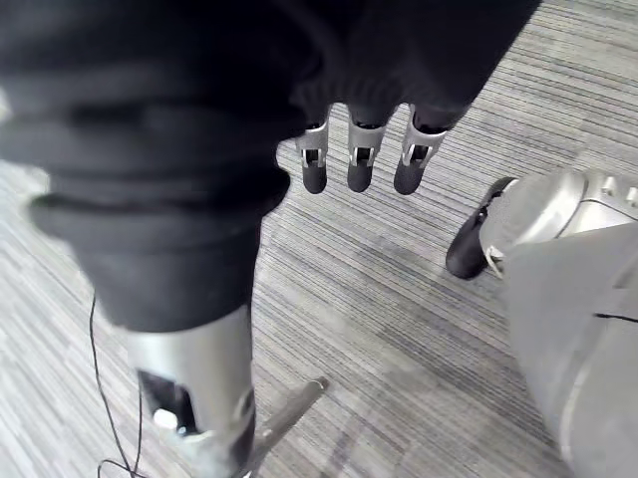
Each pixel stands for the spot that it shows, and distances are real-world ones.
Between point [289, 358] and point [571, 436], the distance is 56.5 cm.
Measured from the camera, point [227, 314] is 6.7 cm away.
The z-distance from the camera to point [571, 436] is 14.0 cm.
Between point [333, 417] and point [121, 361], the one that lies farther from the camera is point [121, 361].
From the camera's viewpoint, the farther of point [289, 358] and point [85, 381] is point [85, 381].
